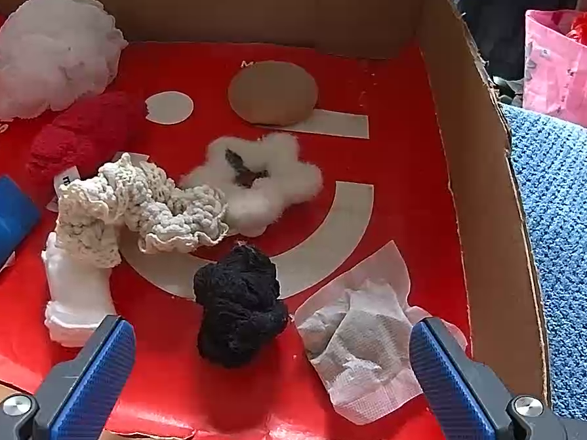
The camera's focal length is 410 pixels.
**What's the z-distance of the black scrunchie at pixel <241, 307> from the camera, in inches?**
Roughly 5.2 in

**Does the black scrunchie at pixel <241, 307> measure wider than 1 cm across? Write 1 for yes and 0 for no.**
1

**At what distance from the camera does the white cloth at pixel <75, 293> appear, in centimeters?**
Roughly 14.2 cm

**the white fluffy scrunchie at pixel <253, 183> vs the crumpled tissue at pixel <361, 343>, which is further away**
The white fluffy scrunchie

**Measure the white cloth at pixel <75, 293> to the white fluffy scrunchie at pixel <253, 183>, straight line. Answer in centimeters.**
Roughly 9.0 cm

